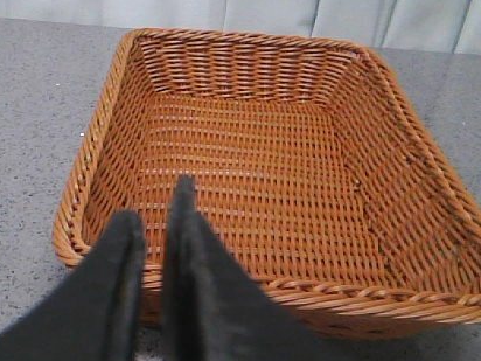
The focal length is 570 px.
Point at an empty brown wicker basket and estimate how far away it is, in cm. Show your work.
Position in the image: (93, 137)
Edge pixels: (73, 167), (472, 197)
Apparent size = √((472 − 73)² + (197 − 167)²) = 400 px
True size ≈ 24.3 cm
Distance = focal length × true size / apparent size = 570 × 24.3 / 400 = 34.6 cm
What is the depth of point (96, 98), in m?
0.58
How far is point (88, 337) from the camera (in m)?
0.07
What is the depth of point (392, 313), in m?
0.27
